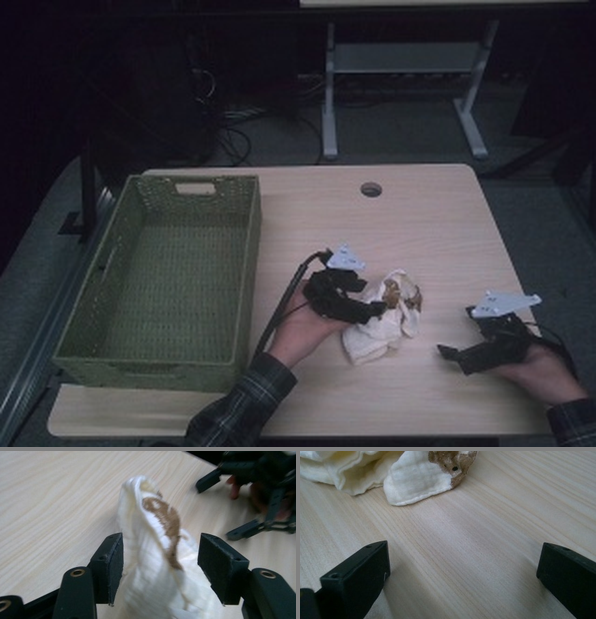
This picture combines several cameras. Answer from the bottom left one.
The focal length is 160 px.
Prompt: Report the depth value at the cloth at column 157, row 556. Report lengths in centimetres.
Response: 10.8 centimetres or so.

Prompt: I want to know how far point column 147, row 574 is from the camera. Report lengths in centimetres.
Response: Point column 147, row 574 sits about 12.2 centimetres away.

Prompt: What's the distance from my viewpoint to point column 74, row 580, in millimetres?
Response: The camera is 60 millimetres from point column 74, row 580.

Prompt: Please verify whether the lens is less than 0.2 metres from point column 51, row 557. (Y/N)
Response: Y

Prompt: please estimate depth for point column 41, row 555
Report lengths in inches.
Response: Estimated at 6.3 inches.

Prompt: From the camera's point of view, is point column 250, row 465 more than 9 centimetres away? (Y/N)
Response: Y

